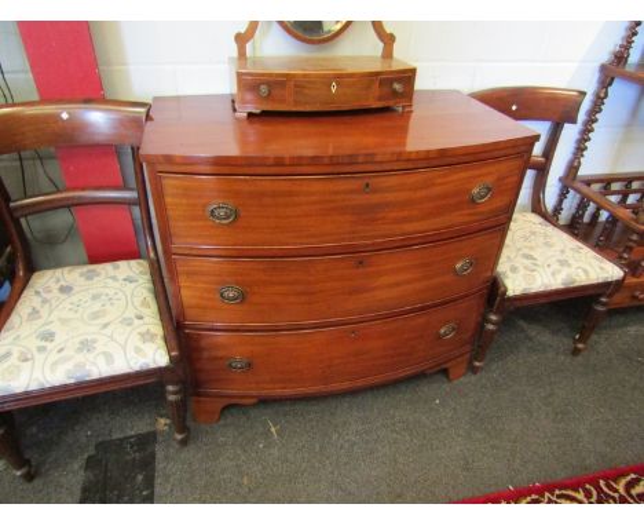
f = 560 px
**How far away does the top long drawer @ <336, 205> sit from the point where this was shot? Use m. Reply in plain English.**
Its depth is about 1.42 m.

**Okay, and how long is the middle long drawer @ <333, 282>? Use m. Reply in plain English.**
Approximately 0.89 m.

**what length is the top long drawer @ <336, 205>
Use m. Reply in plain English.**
That's around 0.90 m.

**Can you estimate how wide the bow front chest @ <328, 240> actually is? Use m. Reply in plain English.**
I'd estimate 0.98 m.

